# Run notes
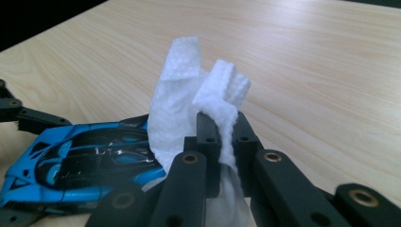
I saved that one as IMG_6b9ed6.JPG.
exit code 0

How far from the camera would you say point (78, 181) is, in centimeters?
13.1 cm
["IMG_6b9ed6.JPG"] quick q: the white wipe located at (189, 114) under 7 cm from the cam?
No
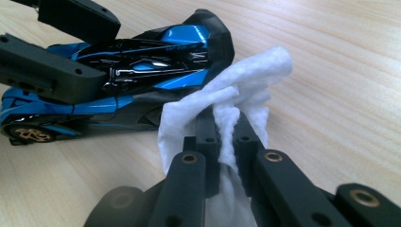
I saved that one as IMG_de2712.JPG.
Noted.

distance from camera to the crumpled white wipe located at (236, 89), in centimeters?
8.0 cm
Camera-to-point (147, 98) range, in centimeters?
10.2 cm
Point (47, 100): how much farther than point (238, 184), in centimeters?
3.5 cm
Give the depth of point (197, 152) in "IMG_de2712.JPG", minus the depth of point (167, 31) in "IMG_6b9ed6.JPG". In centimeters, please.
-22.8 cm
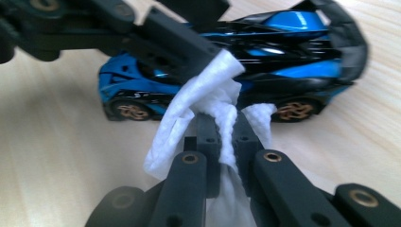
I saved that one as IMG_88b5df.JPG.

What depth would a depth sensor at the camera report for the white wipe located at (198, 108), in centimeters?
9.0 cm
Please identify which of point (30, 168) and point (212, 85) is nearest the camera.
Point (212, 85)
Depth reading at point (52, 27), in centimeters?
6.1 cm
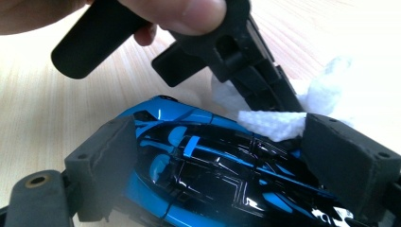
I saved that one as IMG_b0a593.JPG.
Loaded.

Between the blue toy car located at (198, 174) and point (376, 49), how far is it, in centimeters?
22.3 cm
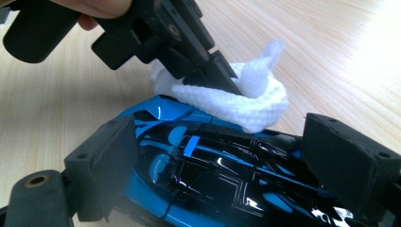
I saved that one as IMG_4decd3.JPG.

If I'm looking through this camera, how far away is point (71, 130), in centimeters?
14.4 cm
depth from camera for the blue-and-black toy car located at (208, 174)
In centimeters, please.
7.9 cm
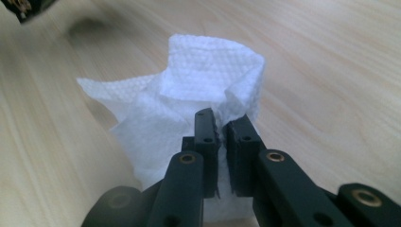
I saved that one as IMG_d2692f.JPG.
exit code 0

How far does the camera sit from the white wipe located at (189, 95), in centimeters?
10.0 cm
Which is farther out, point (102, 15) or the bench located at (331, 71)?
Point (102, 15)
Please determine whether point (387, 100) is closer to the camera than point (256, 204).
No
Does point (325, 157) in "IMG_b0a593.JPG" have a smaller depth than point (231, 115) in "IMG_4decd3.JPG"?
Yes
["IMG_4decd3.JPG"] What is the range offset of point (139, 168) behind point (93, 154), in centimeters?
2.6 cm
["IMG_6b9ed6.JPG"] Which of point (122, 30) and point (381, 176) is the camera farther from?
Point (122, 30)
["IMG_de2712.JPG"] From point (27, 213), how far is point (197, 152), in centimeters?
10.2 cm
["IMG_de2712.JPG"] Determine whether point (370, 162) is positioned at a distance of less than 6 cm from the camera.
No
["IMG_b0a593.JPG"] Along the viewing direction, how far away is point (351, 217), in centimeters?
6.8 cm
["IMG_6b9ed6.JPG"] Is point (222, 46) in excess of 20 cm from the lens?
Yes
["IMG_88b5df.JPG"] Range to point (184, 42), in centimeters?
8.5 cm
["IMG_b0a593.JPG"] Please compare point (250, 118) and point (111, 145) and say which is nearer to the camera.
Point (111, 145)
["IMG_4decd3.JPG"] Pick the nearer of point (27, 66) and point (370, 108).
Point (370, 108)
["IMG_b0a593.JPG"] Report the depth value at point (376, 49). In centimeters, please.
19.9 cm
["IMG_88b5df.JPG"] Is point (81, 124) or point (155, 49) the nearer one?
Point (155, 49)
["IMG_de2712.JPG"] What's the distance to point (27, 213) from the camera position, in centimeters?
10.3 cm
